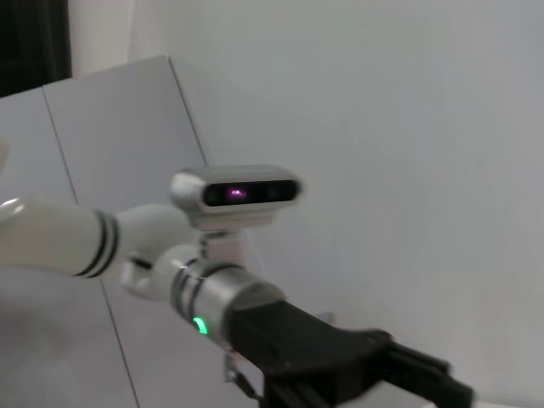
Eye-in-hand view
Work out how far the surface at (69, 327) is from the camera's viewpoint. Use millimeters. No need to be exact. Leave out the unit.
1192
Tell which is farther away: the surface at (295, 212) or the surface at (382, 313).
surface at (295, 212)
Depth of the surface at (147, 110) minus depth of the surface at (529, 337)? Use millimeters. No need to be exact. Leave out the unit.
779
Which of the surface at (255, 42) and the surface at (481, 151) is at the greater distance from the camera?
surface at (255, 42)
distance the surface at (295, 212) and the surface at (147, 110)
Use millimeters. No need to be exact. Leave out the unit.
597
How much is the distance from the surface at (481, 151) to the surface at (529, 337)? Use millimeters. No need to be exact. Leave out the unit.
242
